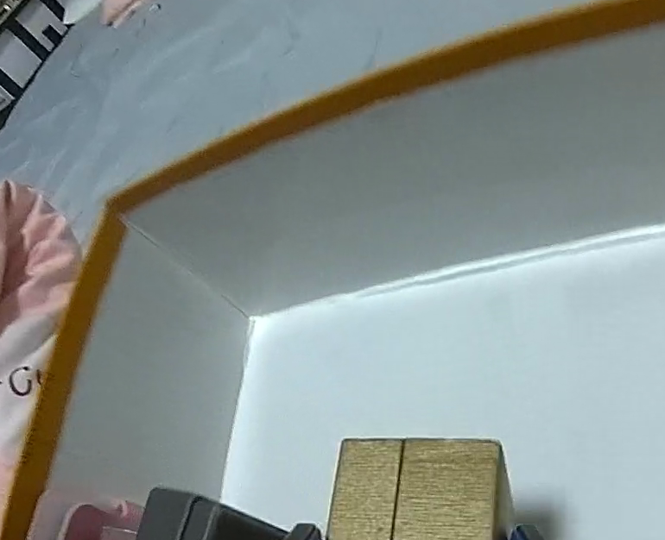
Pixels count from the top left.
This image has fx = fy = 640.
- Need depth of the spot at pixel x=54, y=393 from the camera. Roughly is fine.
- The camera sees the spot at pixel x=54, y=393 at a depth of 10 inches.
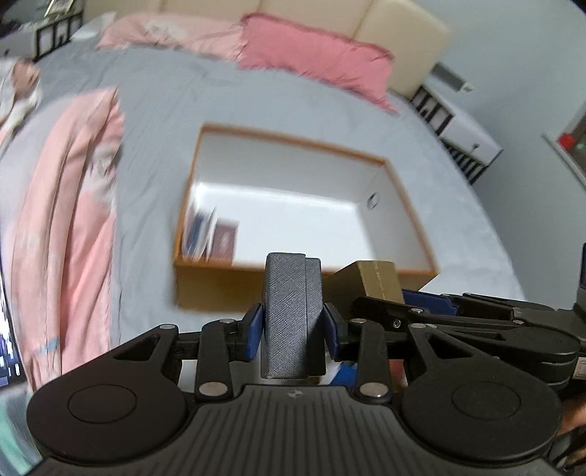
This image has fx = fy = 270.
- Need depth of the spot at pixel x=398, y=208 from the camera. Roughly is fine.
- The camera sees the spot at pixel x=398, y=208 at a depth of 16 inches.
